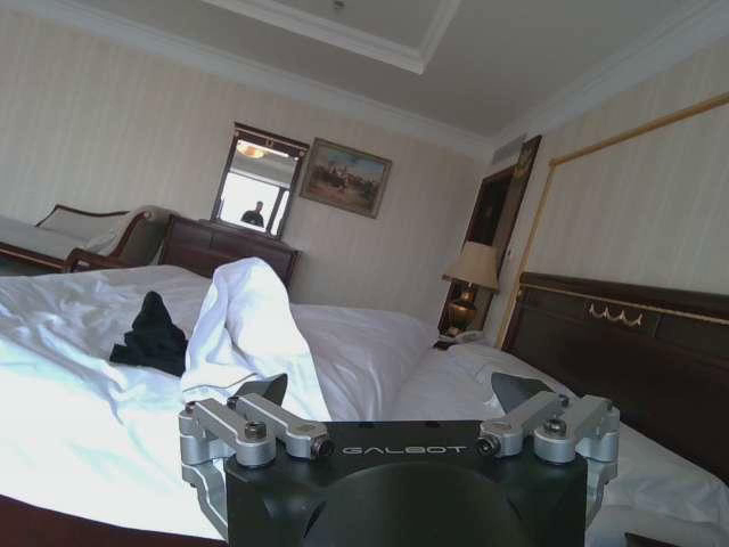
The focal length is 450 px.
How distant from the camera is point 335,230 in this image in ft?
14.287

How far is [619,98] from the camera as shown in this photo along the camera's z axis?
241.5cm

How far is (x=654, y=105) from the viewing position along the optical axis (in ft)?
6.874

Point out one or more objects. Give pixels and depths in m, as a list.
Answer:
- clothes (150, 337): 1.019 m

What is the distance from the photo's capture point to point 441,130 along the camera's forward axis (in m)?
4.371

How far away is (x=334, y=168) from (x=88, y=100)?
2314 mm

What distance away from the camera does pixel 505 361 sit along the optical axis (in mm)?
2217

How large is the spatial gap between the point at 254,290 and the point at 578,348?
1.645 m

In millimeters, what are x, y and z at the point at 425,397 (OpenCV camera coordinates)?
(207, 415, 1573)

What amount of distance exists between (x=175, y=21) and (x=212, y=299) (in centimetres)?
376.9

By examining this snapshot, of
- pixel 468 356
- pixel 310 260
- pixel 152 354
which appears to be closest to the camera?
pixel 152 354

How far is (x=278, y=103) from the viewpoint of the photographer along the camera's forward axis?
4.229 meters

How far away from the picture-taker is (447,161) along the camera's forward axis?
4.397m

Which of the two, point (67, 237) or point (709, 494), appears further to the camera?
point (67, 237)

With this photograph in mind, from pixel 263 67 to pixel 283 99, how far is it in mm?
335

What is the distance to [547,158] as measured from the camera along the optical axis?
3.092 meters

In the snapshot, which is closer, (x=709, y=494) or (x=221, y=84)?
(x=709, y=494)

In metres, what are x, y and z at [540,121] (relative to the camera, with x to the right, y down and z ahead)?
(1.315, -1.185, 3.377)
